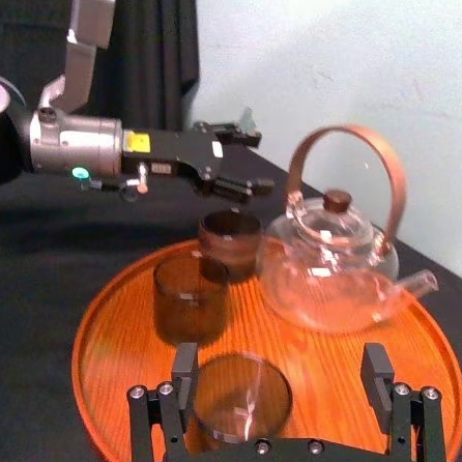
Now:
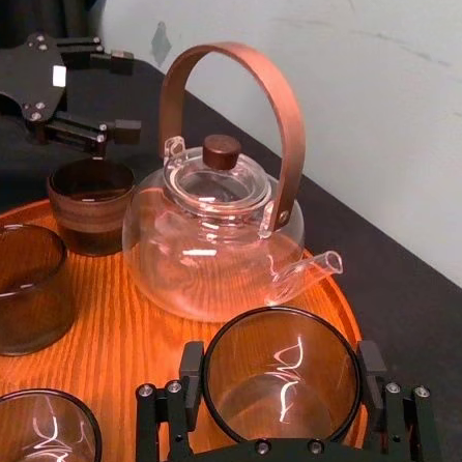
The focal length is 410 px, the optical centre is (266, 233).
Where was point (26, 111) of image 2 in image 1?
[201, 173]
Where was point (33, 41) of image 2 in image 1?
[197, 126]
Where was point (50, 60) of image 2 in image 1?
[210, 139]
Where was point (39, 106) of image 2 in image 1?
[208, 170]
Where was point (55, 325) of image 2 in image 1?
[216, 327]
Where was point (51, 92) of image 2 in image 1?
[214, 160]
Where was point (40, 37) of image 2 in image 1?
[201, 124]
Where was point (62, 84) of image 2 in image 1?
[220, 155]
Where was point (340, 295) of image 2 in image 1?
[427, 317]
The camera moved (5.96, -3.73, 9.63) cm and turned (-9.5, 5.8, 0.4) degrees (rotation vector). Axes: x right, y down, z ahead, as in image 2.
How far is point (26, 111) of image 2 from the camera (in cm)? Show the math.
Same point in image 1: (201, 173)
Lens distortion: small
Corrected for the turn = (201, 173) rotated by (9.5, -5.8, -0.4) degrees = (153, 100)
Parallax in x = 153 - 26 = 127 px
Pixels from centre = 153 - 266 = -113 px
Depth = (focal length × move right - pixels from centre × move ahead) / parallax = (410 × 5.96 - (-113) × 9.63) / 127 = (2443.6 - (-1088.19)) / 127 = 3531.79 / 127 = 27.8 cm
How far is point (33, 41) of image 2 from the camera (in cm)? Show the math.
Same point in image 1: (197, 126)
Lens distortion: small
Corrected for the turn = (197, 126) rotated by (9.5, -5.8, -0.4) degrees = (147, 46)
Parallax in x = 147 - 33 = 114 px
Pixels from centre = 147 - 266 = -119 px
Depth = (focal length × move right - pixels from centre × move ahead) / parallax = (410 × 5.96 - (-119) × 9.63) / 114 = (2443.6 - (-1145.97)) / 114 = 3589.57 / 114 = 31.5 cm
